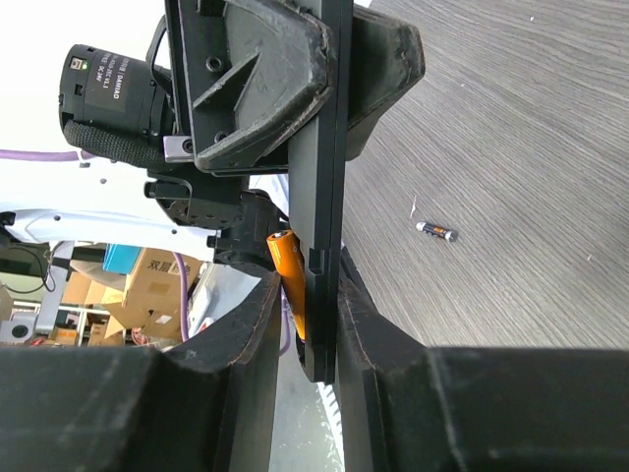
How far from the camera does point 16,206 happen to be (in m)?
0.326

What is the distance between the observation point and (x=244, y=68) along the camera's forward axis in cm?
12.0

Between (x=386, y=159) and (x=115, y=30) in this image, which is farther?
(x=115, y=30)

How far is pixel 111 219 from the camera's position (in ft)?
1.234

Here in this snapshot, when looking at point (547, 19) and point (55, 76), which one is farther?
point (55, 76)

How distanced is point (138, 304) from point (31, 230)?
661 mm

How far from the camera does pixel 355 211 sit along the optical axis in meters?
0.468

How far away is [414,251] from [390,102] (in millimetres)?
288

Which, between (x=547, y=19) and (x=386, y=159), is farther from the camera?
(x=386, y=159)

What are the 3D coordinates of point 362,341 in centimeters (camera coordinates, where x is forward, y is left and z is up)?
(8.2, -1.0, -2.3)

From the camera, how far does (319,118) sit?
9.7cm

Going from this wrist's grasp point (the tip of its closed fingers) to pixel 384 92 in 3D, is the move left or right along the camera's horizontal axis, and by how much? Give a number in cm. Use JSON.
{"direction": "right", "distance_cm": 1.9}

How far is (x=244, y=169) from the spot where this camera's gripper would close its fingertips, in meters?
0.052

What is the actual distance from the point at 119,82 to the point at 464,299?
288mm

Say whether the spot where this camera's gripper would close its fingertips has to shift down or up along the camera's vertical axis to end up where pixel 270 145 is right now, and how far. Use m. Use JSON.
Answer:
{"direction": "up", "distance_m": 0.047}

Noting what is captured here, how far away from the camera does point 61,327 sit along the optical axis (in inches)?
151.18

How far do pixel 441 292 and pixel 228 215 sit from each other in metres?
0.193

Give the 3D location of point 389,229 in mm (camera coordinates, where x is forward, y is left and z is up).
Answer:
(410, -78, 6)

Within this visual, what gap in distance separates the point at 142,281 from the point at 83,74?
0.794m

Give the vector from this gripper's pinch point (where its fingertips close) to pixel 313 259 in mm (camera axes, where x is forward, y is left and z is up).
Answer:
(-35, -2, 11)

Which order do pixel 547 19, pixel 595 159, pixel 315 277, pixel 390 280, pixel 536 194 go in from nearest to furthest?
pixel 315 277, pixel 595 159, pixel 536 194, pixel 547 19, pixel 390 280

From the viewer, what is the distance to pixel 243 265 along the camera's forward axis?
420mm

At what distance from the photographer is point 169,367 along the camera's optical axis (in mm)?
41

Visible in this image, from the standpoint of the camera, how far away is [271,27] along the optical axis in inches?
3.91

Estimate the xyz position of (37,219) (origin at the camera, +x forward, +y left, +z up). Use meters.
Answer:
(0.360, 0.263, 0.015)

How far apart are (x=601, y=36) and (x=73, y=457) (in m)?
0.358

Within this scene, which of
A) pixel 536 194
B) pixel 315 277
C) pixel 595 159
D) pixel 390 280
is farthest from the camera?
pixel 390 280
